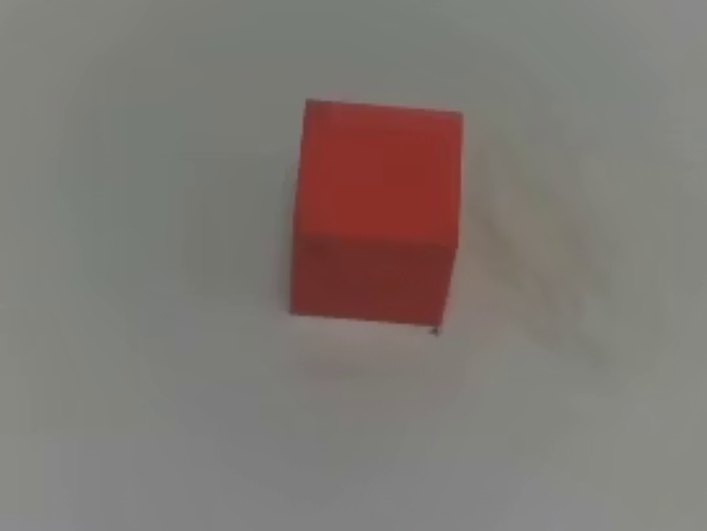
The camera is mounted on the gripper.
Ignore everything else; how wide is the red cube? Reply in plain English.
Somewhere near 3.7 cm.
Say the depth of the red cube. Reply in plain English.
Close to 35.4 cm.
